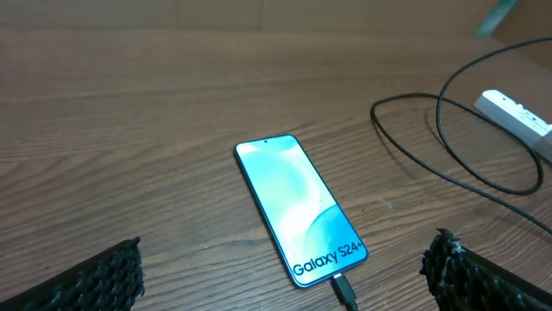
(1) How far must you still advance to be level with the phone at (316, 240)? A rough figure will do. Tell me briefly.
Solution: Something like 12 cm.
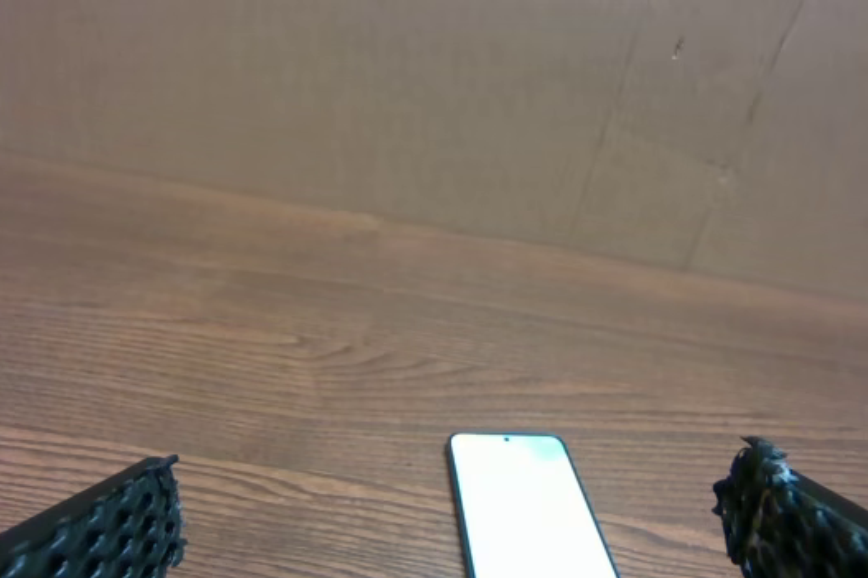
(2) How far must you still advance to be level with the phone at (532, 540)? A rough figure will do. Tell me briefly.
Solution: Something like 12 cm.
